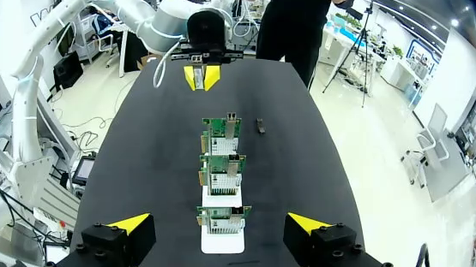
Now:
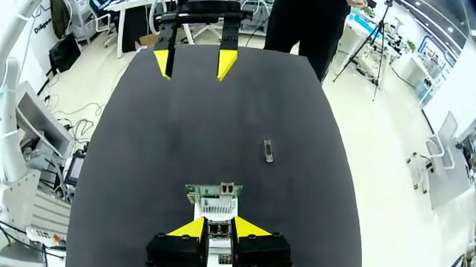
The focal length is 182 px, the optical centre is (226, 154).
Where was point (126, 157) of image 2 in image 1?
[144, 134]
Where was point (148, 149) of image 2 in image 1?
[164, 127]
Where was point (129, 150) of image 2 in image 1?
[147, 128]
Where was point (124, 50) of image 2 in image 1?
[126, 70]
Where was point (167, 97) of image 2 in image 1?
[178, 92]
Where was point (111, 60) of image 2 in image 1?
[112, 79]
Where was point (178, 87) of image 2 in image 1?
[186, 86]
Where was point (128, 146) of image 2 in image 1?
[146, 126]
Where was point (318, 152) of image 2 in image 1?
[303, 127]
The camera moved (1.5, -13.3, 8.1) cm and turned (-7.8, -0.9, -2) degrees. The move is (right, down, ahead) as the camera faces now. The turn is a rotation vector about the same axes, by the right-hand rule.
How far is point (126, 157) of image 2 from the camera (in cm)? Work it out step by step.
Match in image 1: (144, 134)
Lens distortion: too large to triangulate
Depth ≈ 37.2 cm
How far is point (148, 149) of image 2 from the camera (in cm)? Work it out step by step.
Match in image 1: (164, 127)
Lens distortion: too large to triangulate
Depth ≈ 38.4 cm
